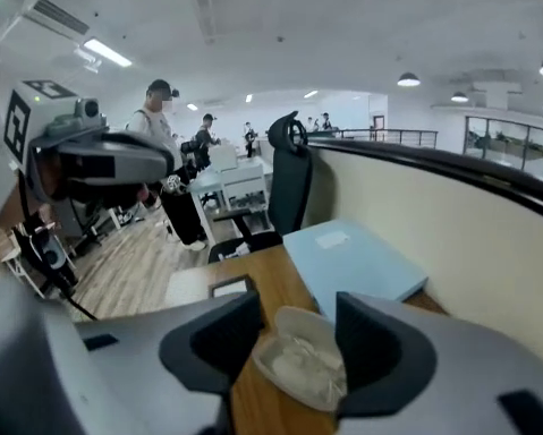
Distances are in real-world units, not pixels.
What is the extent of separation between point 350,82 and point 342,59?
2.125 ft

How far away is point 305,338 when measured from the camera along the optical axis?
10.67 inches

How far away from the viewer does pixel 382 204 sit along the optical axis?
39.3 centimetres

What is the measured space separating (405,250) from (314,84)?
4752mm

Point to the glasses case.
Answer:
(299,359)

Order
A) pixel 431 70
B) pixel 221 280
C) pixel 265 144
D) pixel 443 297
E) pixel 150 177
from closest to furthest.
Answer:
pixel 150 177 → pixel 443 297 → pixel 221 280 → pixel 265 144 → pixel 431 70

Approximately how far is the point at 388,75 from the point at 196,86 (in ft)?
17.125

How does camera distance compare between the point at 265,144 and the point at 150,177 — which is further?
the point at 265,144

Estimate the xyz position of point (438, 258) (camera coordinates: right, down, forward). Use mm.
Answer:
(338, 94, 251)

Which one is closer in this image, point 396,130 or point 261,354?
point 261,354

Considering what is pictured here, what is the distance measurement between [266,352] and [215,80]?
4.838 meters

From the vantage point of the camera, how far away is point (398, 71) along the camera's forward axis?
3102mm

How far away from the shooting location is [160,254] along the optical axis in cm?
193.9

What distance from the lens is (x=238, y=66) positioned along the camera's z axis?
3169 millimetres

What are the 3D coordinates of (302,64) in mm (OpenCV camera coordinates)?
(613, -3703, 3173)

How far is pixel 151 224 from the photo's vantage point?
2.723m

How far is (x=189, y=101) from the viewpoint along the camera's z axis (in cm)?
358.2

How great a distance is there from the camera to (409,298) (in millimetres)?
290
